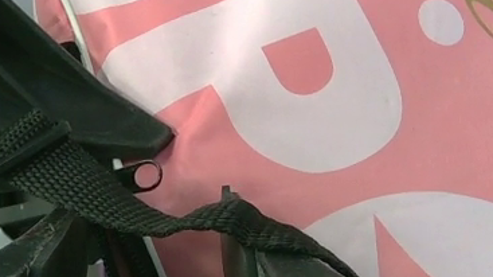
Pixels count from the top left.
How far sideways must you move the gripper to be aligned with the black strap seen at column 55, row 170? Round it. From here, 0.03 meters to the left.
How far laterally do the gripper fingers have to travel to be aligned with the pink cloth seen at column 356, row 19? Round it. 0.07 meters to the right or so.
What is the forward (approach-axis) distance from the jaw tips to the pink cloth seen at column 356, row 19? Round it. That'd be 0.07 meters.
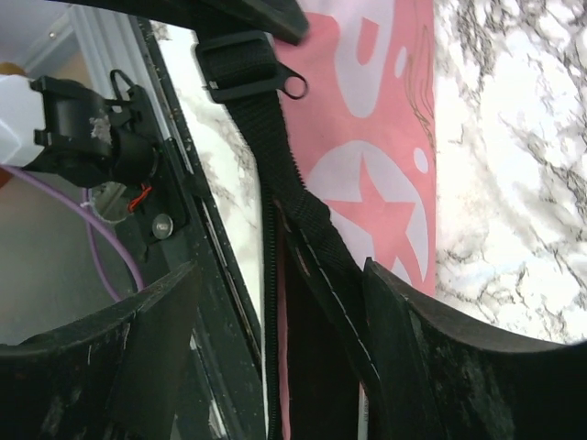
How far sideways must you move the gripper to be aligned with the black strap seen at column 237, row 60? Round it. From here, 0.01 meters to the left.
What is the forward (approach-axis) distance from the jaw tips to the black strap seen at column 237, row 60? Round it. That'd be 0.02 meters.
